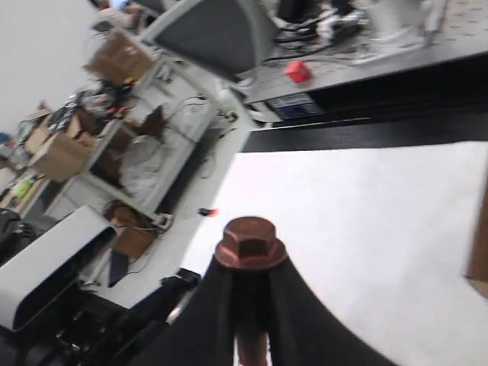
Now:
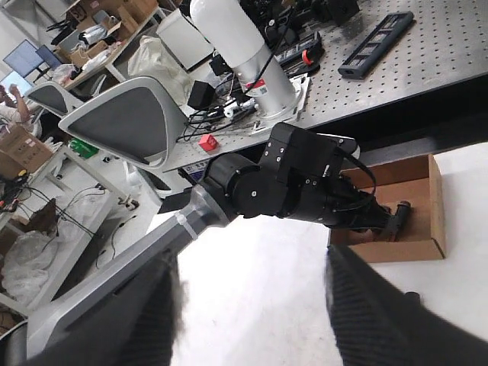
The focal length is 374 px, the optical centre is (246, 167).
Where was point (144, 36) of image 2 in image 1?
out of view
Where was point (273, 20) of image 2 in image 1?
out of view
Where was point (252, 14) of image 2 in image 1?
out of view
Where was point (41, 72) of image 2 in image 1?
out of view
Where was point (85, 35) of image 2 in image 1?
out of view
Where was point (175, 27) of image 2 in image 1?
out of view
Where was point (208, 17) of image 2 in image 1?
out of view
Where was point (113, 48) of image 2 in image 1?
out of view
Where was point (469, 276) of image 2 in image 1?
out of view
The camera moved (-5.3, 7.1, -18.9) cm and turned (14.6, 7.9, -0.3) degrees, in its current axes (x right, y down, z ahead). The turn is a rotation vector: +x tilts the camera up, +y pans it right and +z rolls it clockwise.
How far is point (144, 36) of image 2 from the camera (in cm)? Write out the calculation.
Match in image 1: out of view, so can't triangulate
Depth by eye ≈ 340.3 cm
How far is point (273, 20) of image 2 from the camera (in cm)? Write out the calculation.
Match in image 1: out of view, so can't triangulate
Depth by eye ≈ 112.0 cm
